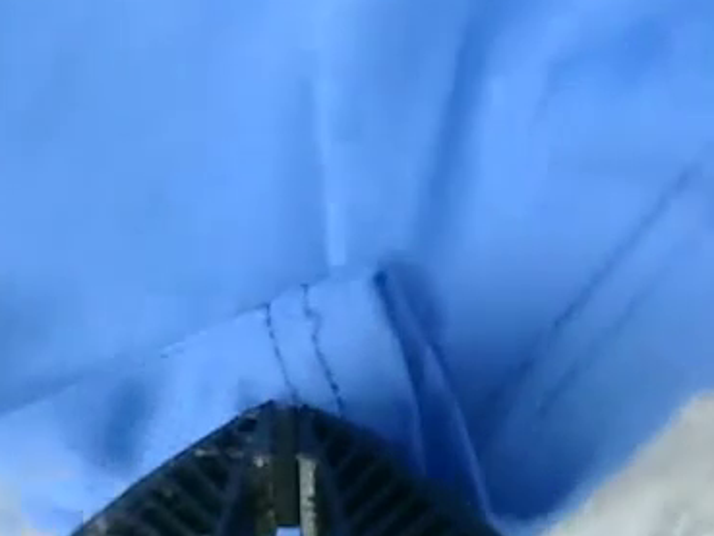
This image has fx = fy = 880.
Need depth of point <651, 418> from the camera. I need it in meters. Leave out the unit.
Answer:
0.142
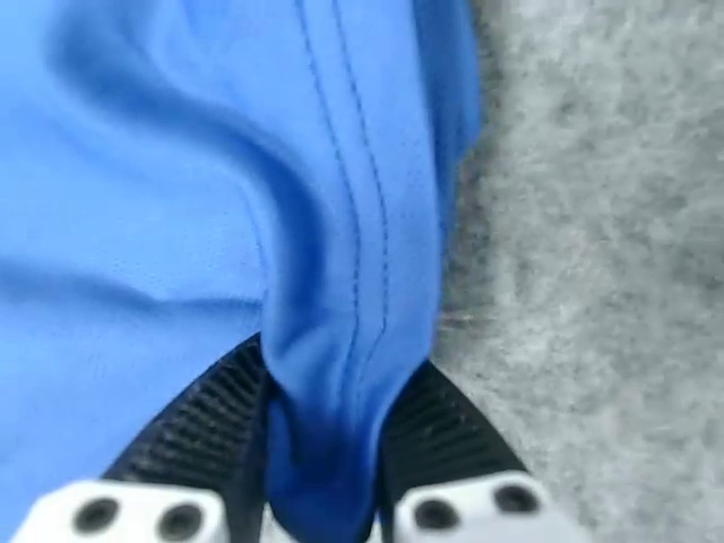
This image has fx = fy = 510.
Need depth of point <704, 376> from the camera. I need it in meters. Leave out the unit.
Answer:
0.117
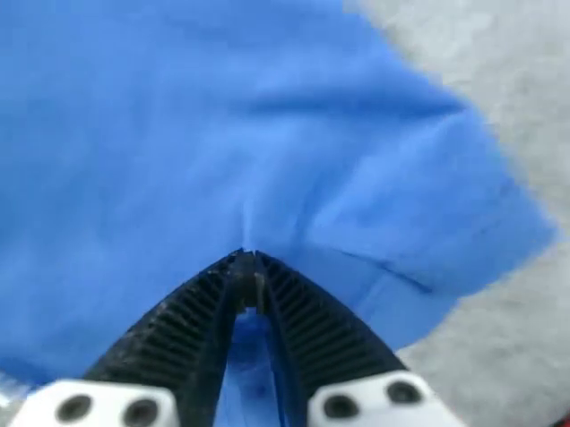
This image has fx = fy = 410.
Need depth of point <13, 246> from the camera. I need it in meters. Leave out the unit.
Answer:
0.135
